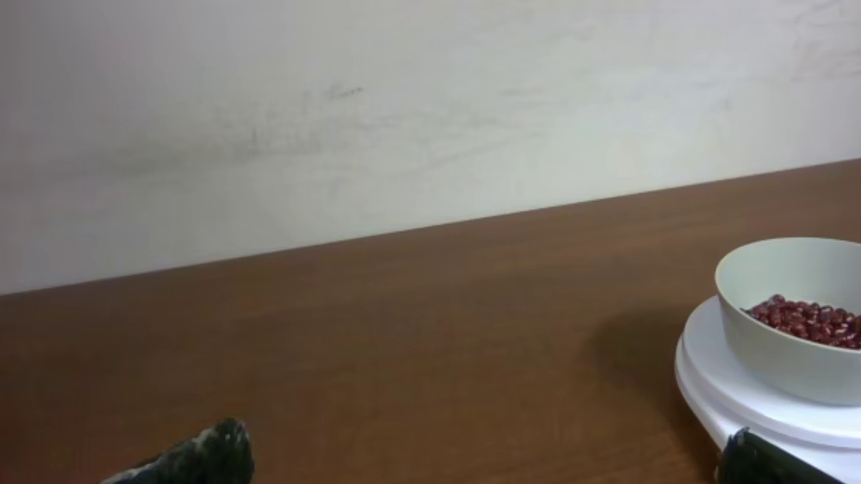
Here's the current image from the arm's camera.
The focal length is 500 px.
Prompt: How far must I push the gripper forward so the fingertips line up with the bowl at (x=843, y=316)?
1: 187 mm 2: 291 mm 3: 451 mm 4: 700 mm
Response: 1

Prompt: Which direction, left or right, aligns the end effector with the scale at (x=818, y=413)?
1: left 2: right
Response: 2

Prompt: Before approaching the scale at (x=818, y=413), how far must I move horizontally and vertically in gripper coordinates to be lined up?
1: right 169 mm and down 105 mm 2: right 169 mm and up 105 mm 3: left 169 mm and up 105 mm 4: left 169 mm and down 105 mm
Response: 1

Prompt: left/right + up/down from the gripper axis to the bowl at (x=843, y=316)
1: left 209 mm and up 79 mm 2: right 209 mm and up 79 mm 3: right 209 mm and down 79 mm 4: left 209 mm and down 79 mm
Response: 3

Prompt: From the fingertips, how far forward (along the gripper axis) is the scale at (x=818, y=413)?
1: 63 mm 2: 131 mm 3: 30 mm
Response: 2

